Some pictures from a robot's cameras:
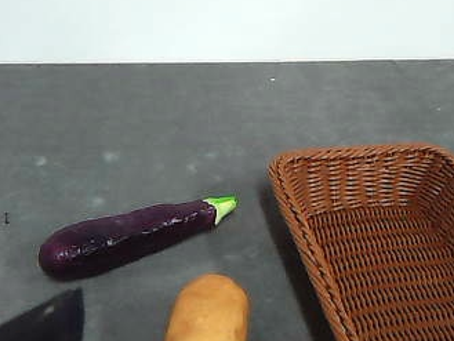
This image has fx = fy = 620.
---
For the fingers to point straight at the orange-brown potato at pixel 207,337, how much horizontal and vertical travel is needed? Translate 58 mm to the left and 171 mm down.
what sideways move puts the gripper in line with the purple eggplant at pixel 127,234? It comes to 137 mm to the left.
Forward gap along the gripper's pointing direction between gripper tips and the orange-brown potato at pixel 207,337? Something like 236 mm.
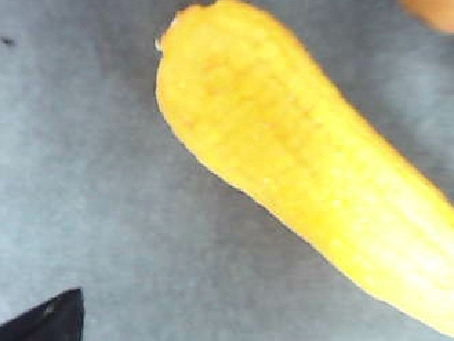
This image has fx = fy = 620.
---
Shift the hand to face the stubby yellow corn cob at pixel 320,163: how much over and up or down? Jog 7 mm to the right and 16 mm up.
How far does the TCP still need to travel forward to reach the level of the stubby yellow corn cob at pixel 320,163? The stubby yellow corn cob at pixel 320,163 is 46 mm ahead.
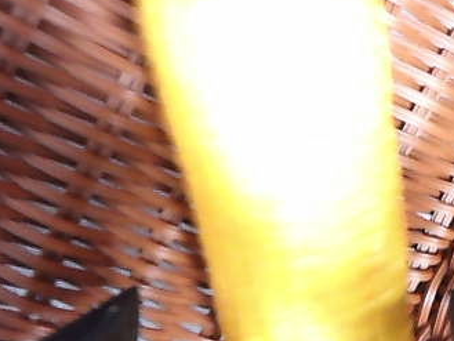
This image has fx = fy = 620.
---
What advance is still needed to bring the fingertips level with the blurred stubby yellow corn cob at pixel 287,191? 8 mm forward.
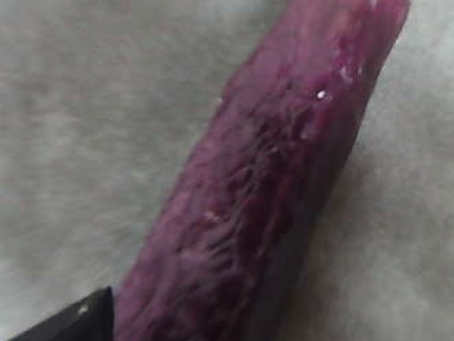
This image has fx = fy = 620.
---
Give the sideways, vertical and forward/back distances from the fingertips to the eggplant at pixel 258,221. 9 mm to the left, 8 mm up and 25 mm forward.
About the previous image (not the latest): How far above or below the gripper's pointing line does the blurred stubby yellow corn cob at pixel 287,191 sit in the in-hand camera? 23 mm up in the wrist view.
